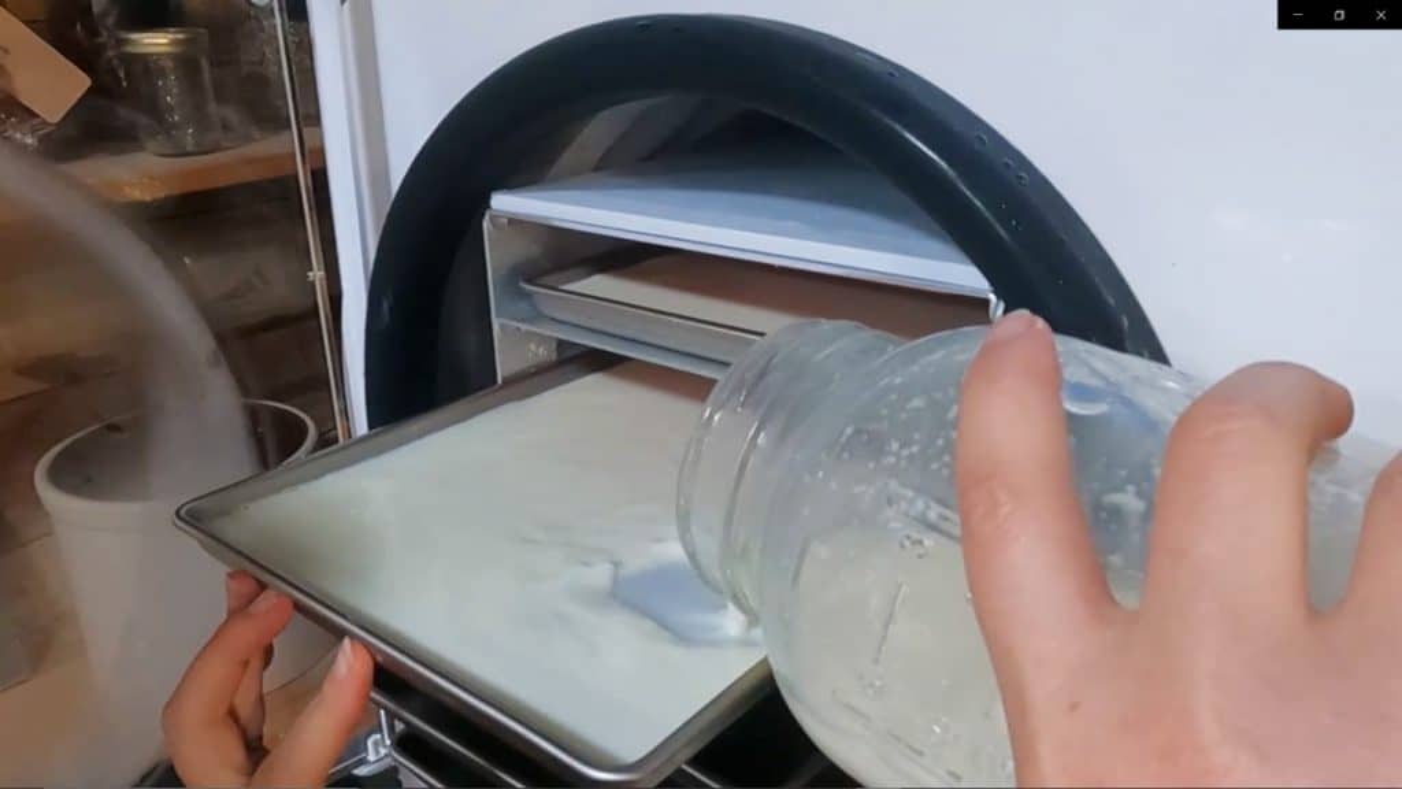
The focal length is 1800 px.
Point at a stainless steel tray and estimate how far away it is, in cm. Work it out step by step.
Pixel: (415, 665)
Endpoints: (273, 470), (693, 752)
Size in the image = sqrt((693 - 273)^2 + (752 - 470)^2) = 506 px
Physical size: about 17.8 cm
Distance = focal length * physical size / size in the image = 1800 * 17.8 / 506 = 63.3 cm
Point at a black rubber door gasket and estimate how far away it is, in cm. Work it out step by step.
Pixel: (759, 77)
Endpoints: (394, 202), (1034, 167)
Size in the image = sqrt((1034 - 394)^2 + (202 - 167)^2) = 641 px
Physical size: about 23.4 cm
Distance = focal length * physical size / size in the image = 1800 * 23.4 / 641 = 65.7 cm
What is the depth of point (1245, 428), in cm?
47.4
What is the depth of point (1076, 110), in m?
0.59
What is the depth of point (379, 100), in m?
0.81
